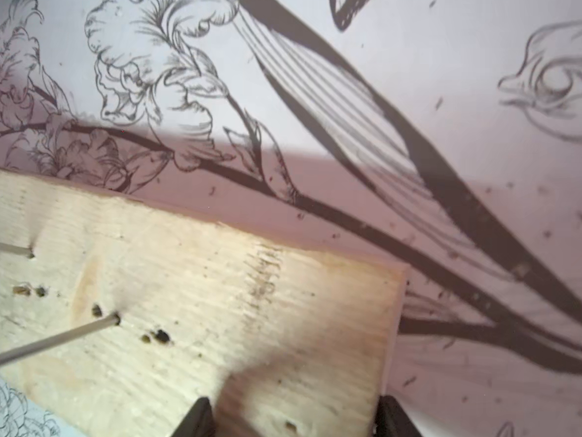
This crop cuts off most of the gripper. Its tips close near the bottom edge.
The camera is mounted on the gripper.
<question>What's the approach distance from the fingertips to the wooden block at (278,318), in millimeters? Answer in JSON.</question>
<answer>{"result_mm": 6}</answer>
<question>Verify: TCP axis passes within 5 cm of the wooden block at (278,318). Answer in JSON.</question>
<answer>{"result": true}</answer>
